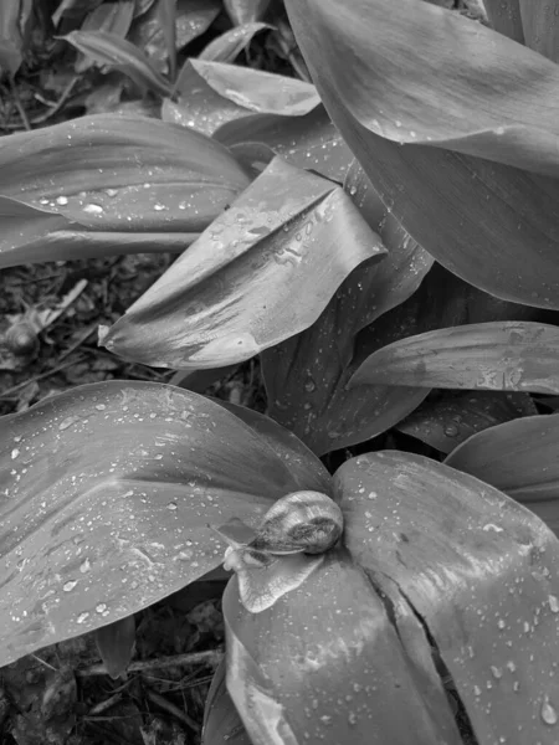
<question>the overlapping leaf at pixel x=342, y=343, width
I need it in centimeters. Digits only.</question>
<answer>5.1</answer>
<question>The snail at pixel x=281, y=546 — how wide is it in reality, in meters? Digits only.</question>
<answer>0.029</answer>
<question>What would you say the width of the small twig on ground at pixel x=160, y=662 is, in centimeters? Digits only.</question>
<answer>0.4</answer>
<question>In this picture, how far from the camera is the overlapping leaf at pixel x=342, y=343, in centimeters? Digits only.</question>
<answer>39.3</answer>
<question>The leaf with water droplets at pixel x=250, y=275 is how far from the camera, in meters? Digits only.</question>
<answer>0.355</answer>
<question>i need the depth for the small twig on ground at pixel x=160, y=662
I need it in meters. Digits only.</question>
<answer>0.420</answer>
